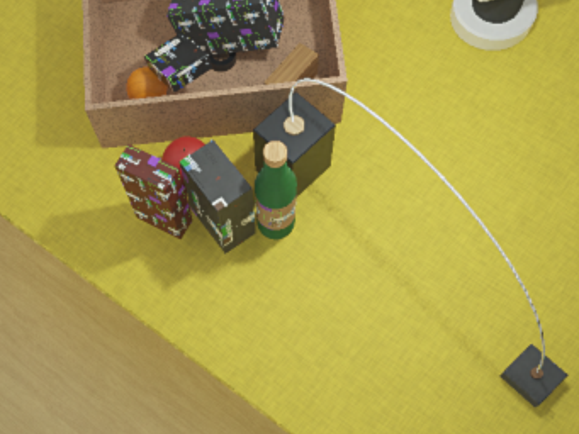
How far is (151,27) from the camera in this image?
139.0 cm

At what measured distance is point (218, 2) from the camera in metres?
1.254

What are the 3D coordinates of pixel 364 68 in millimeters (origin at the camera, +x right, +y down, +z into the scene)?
(122, -246, 1360)

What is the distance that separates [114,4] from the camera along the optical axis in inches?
55.55

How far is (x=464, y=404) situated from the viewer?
1.131 metres

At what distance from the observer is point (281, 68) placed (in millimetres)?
1288

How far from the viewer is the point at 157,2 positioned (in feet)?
4.633

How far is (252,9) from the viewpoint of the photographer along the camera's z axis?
1.238 m

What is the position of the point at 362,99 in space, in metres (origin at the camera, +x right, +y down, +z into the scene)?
(0.118, -0.193, 1.336)

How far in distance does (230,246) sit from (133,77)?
12.82 inches

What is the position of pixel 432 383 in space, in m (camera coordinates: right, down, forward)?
(0.207, 0.245, 1.142)

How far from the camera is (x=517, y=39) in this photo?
4.465 feet

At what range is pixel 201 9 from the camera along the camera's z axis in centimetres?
125.7
